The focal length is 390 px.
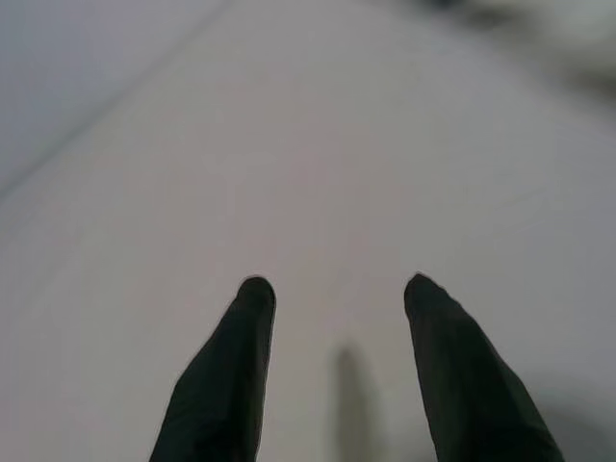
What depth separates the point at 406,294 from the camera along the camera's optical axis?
0.106 meters

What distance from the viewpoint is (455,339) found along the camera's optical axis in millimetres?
77

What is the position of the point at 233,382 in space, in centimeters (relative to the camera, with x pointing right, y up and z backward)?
(-1.3, -2.5, -6.5)

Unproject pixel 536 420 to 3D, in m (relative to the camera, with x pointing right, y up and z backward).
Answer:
(0.037, -0.031, -0.064)

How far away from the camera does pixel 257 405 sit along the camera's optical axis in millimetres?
72

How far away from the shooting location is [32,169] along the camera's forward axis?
0.831 m

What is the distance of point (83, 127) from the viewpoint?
0.816 metres

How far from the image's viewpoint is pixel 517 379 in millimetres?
70

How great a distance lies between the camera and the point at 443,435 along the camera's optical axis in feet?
0.240

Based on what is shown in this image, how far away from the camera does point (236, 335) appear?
0.075m

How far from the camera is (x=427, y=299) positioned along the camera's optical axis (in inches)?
3.60
